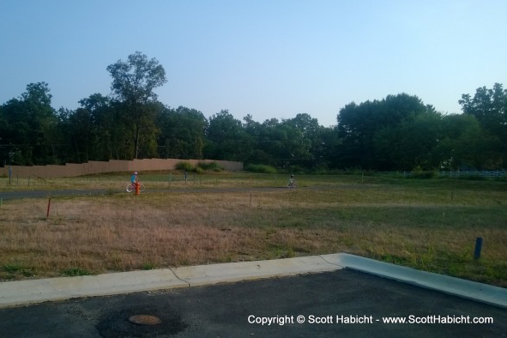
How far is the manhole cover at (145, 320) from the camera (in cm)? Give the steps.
Opposite edges: (128, 320), (160, 320)
Real size ≈ 40.1 cm
Apparent size = 160 - 128 = 32 px
Focal length ≈ 500 px
Distance from the camera = focal length × real size / apparent size = 500 × 40.1 / 32 = 626.6 cm
